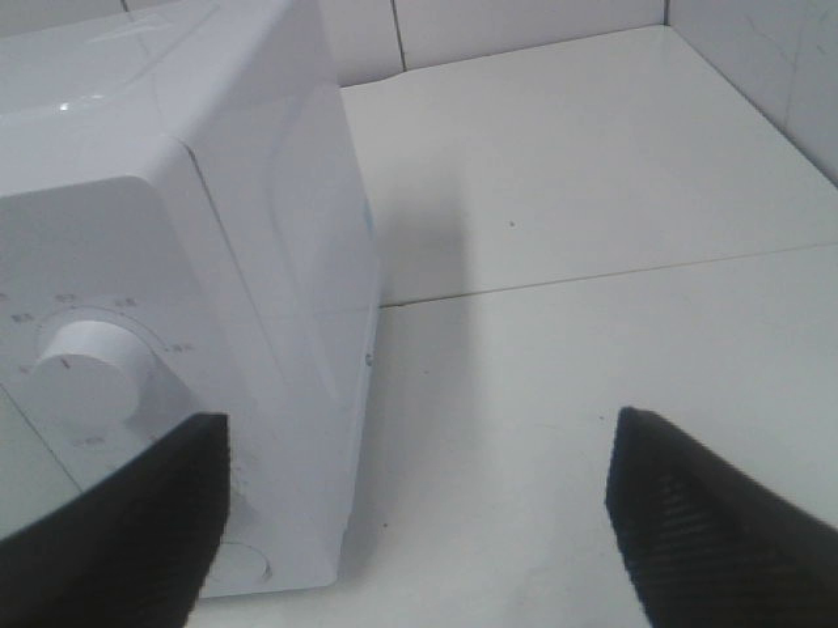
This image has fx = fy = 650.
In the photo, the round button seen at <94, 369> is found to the left of the gripper.
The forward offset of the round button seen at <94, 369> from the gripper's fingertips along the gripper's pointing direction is 0.099 m.
